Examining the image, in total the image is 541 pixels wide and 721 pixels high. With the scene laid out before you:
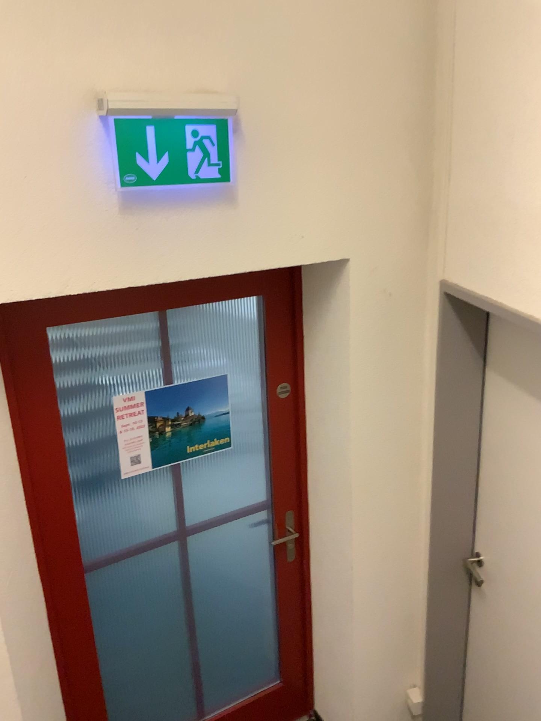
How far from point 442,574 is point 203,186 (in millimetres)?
1681

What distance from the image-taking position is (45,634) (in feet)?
6.28

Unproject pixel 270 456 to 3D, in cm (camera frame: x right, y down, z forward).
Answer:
(0, 41, 235)

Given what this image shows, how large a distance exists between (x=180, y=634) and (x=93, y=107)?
6.35 feet

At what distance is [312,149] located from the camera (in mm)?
1724

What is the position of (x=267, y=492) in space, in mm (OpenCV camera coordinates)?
(-6, 558, 2396)

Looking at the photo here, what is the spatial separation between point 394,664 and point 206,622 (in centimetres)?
78

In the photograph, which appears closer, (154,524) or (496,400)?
(496,400)

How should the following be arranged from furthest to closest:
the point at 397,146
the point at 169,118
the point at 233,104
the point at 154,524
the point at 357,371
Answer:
the point at 154,524
the point at 357,371
the point at 397,146
the point at 233,104
the point at 169,118

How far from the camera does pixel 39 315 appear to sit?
176 cm

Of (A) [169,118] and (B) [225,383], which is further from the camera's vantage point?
(B) [225,383]

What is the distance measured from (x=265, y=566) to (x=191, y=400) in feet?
2.79

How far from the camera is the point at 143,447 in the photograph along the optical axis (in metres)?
2.05

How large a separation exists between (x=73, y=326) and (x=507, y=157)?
1306 millimetres

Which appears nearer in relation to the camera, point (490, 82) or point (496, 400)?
point (490, 82)

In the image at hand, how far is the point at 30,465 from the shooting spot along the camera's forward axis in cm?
185

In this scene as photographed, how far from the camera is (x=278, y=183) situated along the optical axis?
169 centimetres

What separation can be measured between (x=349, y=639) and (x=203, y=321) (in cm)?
165

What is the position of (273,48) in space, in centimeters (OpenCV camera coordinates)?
(1, -81, 161)

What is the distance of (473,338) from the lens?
1961 mm

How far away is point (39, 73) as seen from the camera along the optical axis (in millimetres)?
1337

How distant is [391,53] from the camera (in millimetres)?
1789

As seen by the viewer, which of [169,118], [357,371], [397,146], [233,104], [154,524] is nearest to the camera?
[169,118]
